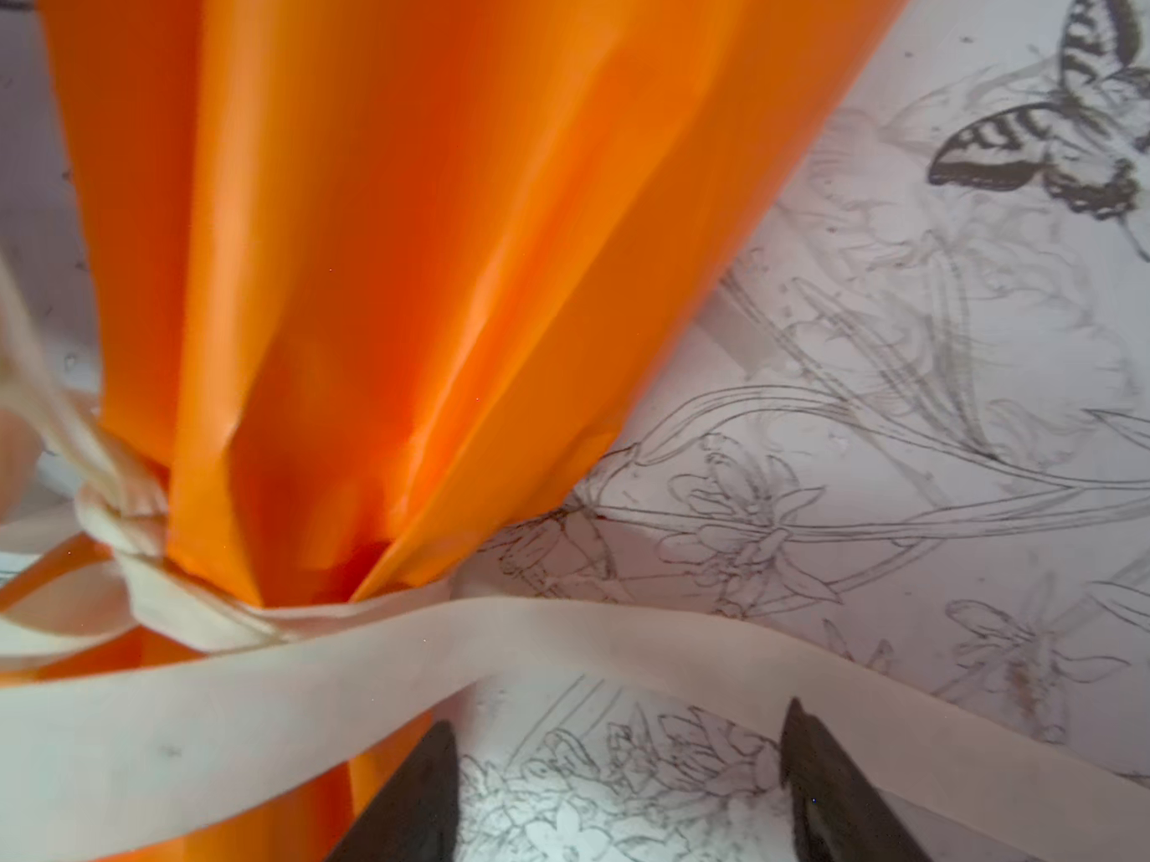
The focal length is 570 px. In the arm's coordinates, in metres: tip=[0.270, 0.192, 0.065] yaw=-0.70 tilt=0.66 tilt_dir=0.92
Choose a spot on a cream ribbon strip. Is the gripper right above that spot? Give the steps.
Cream ribbon strip: at (182, 727)
Going straight down, the gripper lands at: (623, 680)
Error right in the picture: about -0.060 m
Error up in the picture: about 0.008 m, after correcting for the viewing angle (in raw pixels, the point is below the landing spot)
Picture right, in the arm's axes = (cos(yaw), sin(yaw)) = (cos(-0.70), sin(-0.70)) = (0.765, -0.644)
Picture up, in the arm's axes = (-sin(yaw), cos(yaw)) = (0.644, 0.765)
Move = error right * picture right + error up * picture up = -0.060 * (0.765, -0.644) + 0.008 * (0.644, 0.765) = (-0.041, 0.045) m
Goal = tip + move = (0.270, 0.192) + (-0.041, 0.045) = (0.229, 0.237) m
Length of the move = sqrt((-0.041)^2 + 0.045^2) = 0.061 m
Lined up (within 0.02 m)? 0.061 >= 0.02, so no
